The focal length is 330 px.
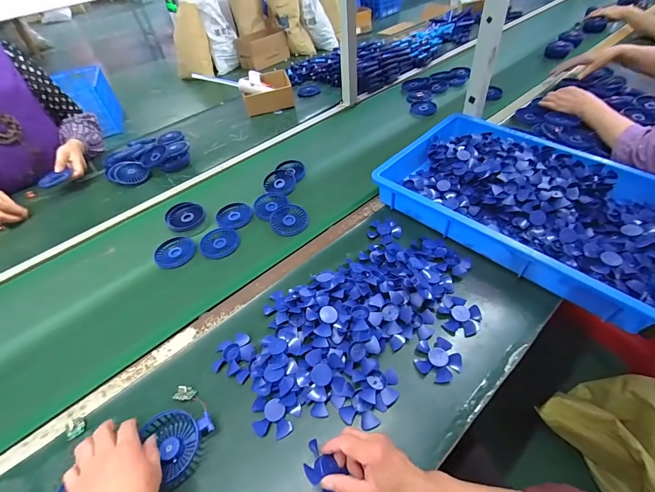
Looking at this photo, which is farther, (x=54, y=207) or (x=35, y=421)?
(x=54, y=207)

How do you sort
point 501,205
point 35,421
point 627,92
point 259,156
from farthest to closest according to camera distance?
1. point 627,92
2. point 259,156
3. point 501,205
4. point 35,421

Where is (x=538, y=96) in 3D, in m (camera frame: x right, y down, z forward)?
(0.729, -0.515, 1.118)

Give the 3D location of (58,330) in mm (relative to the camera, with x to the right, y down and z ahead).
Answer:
(-498, 156, 613)

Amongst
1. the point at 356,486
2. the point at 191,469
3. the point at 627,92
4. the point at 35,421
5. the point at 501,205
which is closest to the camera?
the point at 356,486

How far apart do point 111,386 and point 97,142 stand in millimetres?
886

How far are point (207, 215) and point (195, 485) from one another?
55.2 cm

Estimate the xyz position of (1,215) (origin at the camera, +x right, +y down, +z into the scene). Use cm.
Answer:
(-82.5, -7.9, 84.3)

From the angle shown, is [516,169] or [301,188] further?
[301,188]

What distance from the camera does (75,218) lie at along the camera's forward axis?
0.90m

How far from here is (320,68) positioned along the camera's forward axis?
136.1 centimetres

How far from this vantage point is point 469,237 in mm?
658

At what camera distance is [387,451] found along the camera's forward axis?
1.293 feet

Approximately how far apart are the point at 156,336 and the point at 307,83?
1145 mm

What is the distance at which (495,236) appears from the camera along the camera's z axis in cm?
60.3

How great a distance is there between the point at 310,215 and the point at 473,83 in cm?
56.9

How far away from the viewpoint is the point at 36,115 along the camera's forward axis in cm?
97.5

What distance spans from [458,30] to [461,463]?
193.4 centimetres

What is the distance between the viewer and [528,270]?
1.974 feet

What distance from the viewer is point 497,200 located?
0.71 meters

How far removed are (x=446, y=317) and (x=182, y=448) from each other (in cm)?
46.1

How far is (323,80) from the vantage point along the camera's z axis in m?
1.35

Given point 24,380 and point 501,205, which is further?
point 501,205
